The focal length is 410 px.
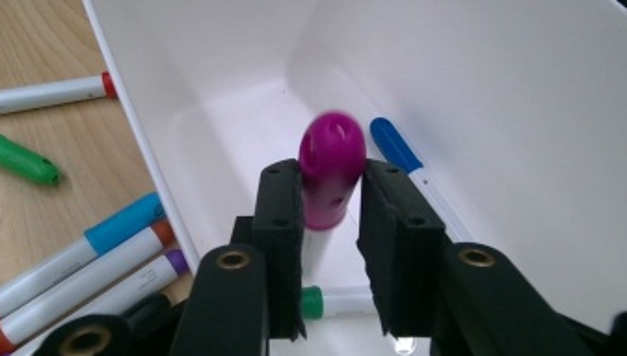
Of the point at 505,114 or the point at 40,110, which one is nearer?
the point at 505,114

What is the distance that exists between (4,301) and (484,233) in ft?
0.88

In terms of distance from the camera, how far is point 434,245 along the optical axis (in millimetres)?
75

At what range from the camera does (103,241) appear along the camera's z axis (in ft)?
0.70

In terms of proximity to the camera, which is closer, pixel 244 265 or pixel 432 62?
pixel 244 265

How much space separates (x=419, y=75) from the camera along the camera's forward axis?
25.8cm

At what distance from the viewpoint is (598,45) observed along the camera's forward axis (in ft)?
0.56

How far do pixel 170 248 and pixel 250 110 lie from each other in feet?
0.36

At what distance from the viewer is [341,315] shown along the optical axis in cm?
23.0

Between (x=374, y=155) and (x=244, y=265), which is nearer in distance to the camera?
(x=244, y=265)

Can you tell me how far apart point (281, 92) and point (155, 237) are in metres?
0.14

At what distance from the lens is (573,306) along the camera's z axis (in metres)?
0.22

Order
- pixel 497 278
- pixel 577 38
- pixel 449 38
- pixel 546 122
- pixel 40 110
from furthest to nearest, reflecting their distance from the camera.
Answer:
pixel 40 110 → pixel 449 38 → pixel 546 122 → pixel 577 38 → pixel 497 278

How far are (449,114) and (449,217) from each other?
0.208 ft

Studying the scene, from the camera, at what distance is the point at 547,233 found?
0.730ft

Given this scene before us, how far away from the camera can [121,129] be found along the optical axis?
0.26 meters

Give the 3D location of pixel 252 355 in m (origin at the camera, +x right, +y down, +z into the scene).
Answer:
(-0.008, 0.022, 0.050)

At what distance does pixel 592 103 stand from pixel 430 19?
9.6cm

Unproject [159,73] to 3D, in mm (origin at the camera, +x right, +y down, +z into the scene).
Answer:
(-94, -63, 238)

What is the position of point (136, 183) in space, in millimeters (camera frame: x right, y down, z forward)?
(-110, 3, 247)

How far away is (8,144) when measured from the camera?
0.745 feet

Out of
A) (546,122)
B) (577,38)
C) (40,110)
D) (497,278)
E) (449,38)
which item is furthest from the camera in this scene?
(40,110)

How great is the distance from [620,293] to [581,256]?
0.02 meters
